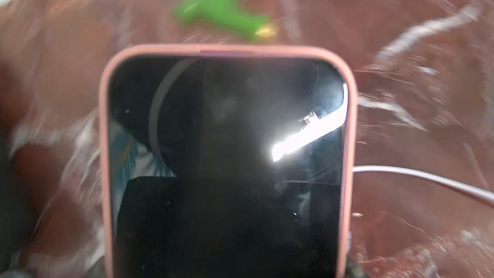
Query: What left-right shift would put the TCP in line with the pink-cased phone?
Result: Right 8 mm
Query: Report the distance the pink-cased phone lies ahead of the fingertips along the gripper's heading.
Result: 13 mm
